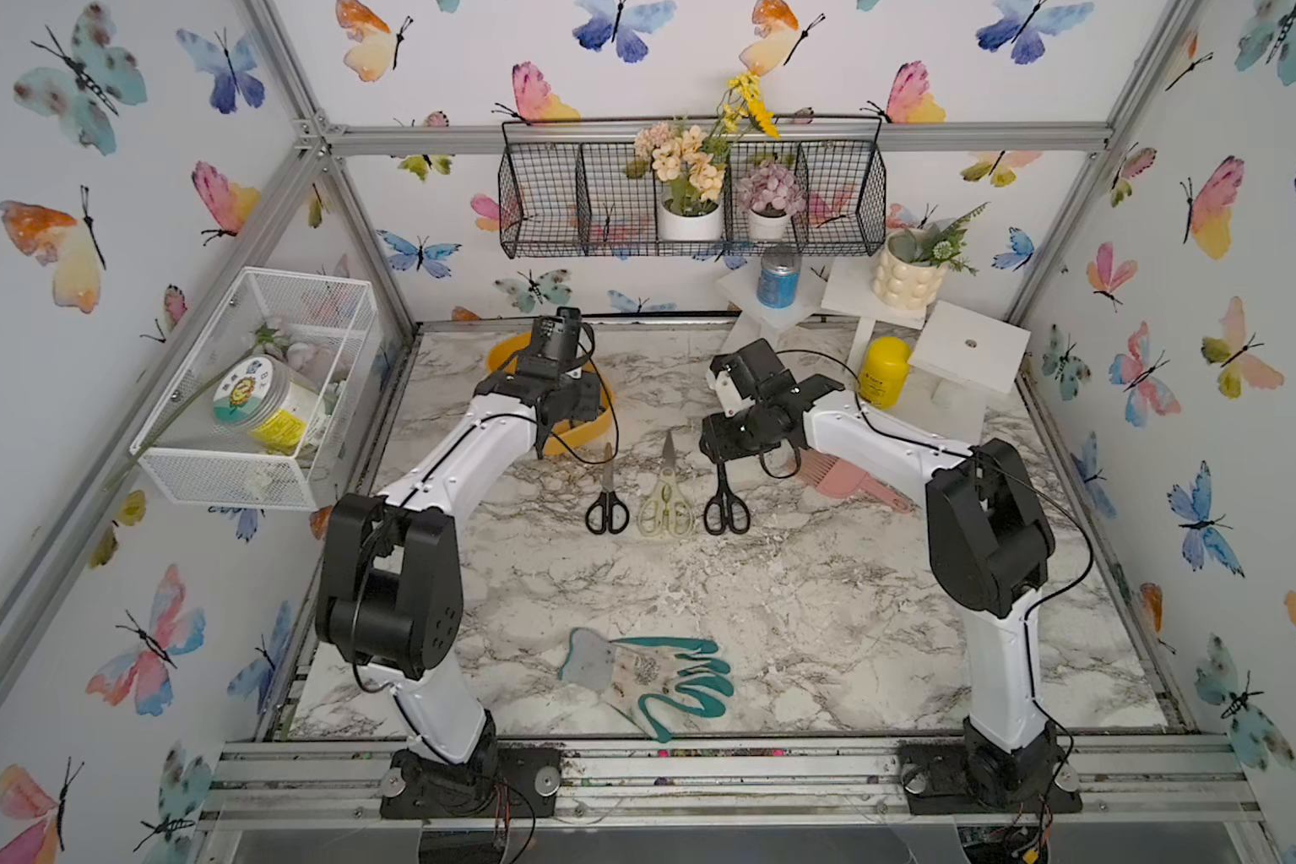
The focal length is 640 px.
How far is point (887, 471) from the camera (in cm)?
61.3
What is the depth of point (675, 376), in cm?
116.5
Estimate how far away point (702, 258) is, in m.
1.196
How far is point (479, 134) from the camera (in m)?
0.938
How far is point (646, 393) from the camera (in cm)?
114.1
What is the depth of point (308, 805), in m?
0.745
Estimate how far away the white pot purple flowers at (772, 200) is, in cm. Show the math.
Actual size ≈ 11.2 cm
Opposite edges: (761, 163), (783, 238)
Size in pixels = √((783 - 761)² + (238 - 163)²) = 78 px
Distance from the camera = focal length · actual size / size in pixels = 640 · 11.2 / 78 = 91.9 cm
